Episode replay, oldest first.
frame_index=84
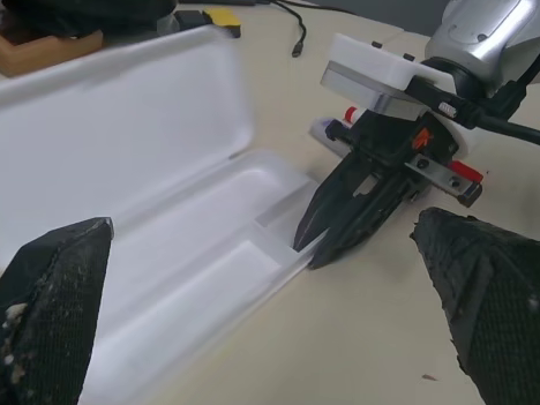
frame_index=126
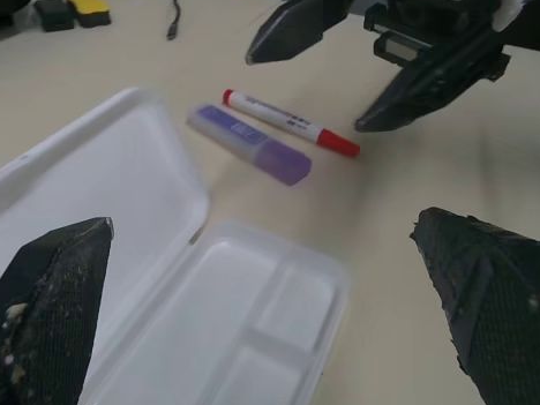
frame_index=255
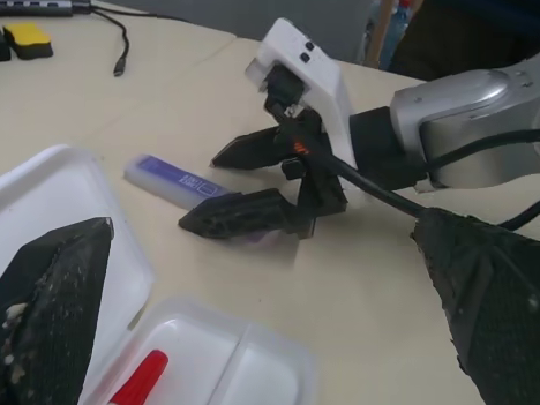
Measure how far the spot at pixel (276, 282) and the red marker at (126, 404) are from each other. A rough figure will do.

Around 0.11 meters.

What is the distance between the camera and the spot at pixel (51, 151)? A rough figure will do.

Around 0.18 meters.

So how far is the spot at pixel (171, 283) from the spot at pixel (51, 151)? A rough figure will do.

Around 0.10 meters.

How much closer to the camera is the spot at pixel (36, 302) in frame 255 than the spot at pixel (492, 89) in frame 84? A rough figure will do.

0.20 meters.

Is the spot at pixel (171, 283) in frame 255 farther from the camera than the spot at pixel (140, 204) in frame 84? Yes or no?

No.

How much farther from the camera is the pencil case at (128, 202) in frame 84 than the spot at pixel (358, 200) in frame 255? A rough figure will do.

0.04 meters.

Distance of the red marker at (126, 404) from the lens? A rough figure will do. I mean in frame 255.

Around 0.19 meters.

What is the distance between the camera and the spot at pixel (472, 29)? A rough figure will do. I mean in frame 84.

Around 0.26 meters.

